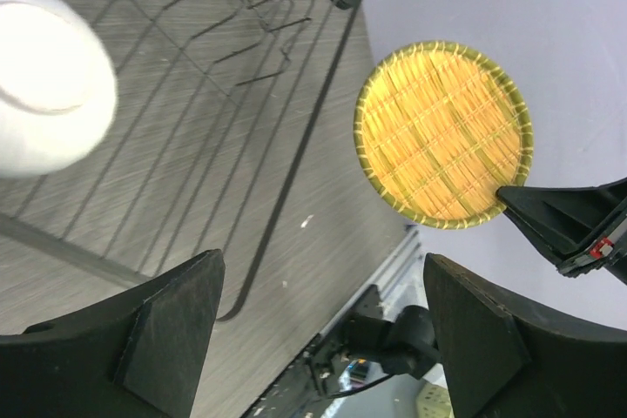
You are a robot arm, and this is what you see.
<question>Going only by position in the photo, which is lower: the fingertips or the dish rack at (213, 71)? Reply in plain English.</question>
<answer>In the photo, the fingertips appear lower than the dish rack at (213, 71).</answer>
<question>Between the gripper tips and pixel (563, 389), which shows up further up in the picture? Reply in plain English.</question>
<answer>The gripper tips are further up in the picture.</answer>
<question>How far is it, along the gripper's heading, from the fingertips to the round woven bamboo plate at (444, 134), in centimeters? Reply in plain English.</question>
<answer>The axial distance from the jaws to the round woven bamboo plate at (444, 134) is 20.5 cm.</answer>
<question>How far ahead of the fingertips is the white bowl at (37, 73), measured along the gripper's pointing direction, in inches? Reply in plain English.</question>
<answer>Along the tool axis, the white bowl at (37, 73) sits beyond the tool tip by 3.8 in.</answer>
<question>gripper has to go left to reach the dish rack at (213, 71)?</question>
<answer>yes</answer>
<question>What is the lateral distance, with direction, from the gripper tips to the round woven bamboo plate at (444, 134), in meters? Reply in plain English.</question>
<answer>The lateral move that lines the hand up with the round woven bamboo plate at (444, 134) is 0.116 m right.</answer>
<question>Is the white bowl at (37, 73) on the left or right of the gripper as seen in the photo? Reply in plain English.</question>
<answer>Relative to my fingers, the white bowl at (37, 73) is on my left.</answer>
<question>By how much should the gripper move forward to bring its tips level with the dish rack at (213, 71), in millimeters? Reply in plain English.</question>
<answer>The gripper's remaining advance to be level with the dish rack at (213, 71) is 281 mm.</answer>
